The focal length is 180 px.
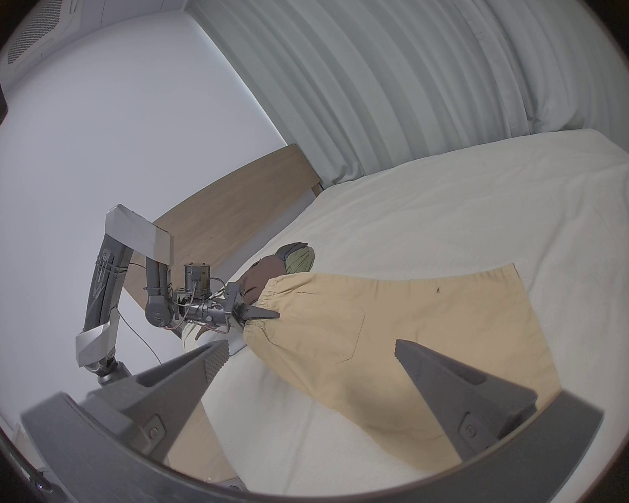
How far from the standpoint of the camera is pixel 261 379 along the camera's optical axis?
12.54 inches

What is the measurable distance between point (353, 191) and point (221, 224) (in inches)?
31.16

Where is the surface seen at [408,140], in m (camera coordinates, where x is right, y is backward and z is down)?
(0.587, -0.957, -0.692)

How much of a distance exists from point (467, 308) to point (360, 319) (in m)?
0.176

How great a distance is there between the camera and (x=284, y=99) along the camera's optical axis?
3.627ft

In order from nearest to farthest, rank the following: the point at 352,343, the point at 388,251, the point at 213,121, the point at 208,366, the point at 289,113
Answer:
the point at 208,366 < the point at 352,343 < the point at 388,251 < the point at 213,121 < the point at 289,113

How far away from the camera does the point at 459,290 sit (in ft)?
0.810

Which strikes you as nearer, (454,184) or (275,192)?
(454,184)

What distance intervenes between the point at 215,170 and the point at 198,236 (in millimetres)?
457

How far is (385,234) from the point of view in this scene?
51.6cm

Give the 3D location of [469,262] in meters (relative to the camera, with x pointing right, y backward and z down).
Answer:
(0.292, -0.280, 0.021)

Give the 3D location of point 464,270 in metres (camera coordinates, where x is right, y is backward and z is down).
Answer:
(0.273, -0.274, 0.035)

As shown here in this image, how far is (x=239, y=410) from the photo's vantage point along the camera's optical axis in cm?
27.2

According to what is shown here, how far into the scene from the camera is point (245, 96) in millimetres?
1145

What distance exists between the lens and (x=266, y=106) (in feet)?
3.927

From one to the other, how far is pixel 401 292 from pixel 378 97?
1.156 metres

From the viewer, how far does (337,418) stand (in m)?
0.203

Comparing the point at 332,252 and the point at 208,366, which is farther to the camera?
the point at 332,252

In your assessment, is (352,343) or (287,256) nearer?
(352,343)

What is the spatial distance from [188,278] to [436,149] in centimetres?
130.6

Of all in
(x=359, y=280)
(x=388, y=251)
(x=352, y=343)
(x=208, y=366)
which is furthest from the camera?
(x=388, y=251)

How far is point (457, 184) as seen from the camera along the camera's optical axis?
518mm

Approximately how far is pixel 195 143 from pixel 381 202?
1.153 meters
